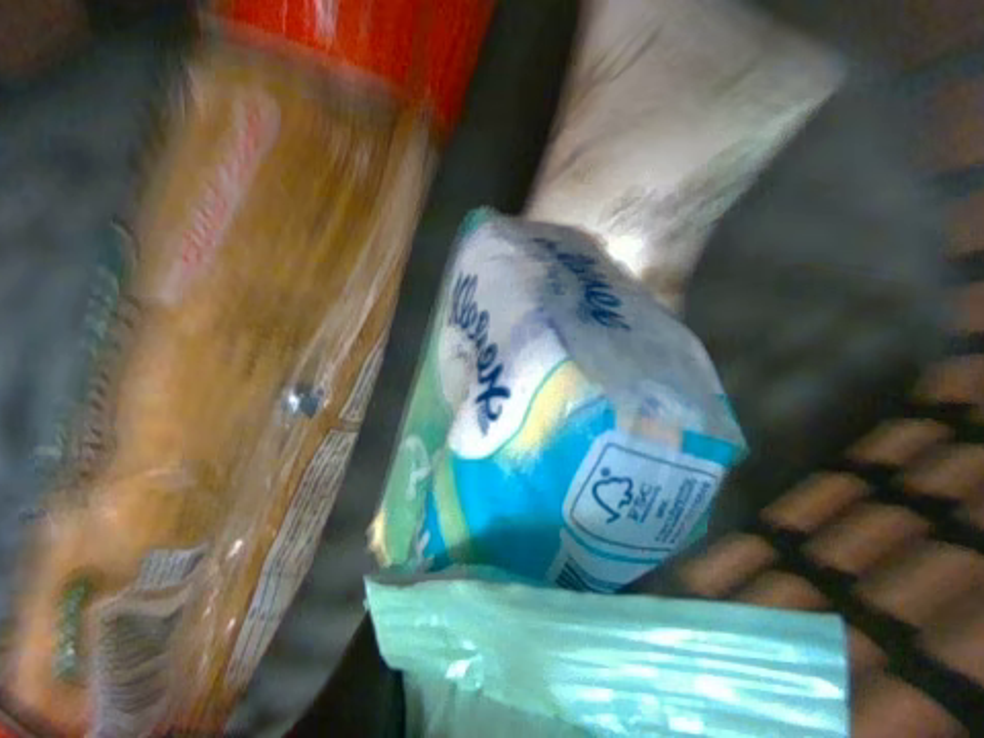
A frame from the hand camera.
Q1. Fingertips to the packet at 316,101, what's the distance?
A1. around 4.4 in

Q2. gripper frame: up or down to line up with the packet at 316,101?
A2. up

